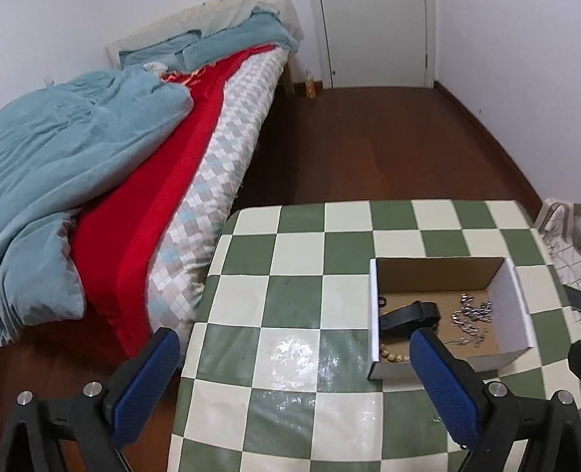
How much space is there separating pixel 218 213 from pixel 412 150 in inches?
45.21

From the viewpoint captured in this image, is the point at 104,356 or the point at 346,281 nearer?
the point at 346,281

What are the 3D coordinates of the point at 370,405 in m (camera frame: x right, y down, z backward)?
(0.086, 0.181, -0.254)

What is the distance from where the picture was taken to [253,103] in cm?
87.8

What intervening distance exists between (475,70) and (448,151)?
0.63m

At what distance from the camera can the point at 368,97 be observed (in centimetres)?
181.8

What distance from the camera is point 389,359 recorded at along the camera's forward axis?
280mm

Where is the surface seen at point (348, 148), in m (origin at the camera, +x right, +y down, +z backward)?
(0.295, -0.451, -1.375)

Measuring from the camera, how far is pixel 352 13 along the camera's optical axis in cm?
152.5

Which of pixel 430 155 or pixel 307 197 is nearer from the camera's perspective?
pixel 307 197

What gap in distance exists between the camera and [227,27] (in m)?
1.56

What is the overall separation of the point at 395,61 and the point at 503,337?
7.221ft

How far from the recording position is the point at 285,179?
49.76 inches

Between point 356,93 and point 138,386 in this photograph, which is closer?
point 138,386

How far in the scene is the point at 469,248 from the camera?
0.36m

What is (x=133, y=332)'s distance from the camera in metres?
0.39

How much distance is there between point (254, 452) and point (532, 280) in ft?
1.46

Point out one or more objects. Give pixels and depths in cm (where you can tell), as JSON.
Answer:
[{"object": "box", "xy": [520, 303], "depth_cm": 22.4}, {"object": "bed", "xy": [117, 193], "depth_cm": 51.6}, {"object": "band", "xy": [410, 315]}, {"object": "closed door", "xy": [371, 10]}]
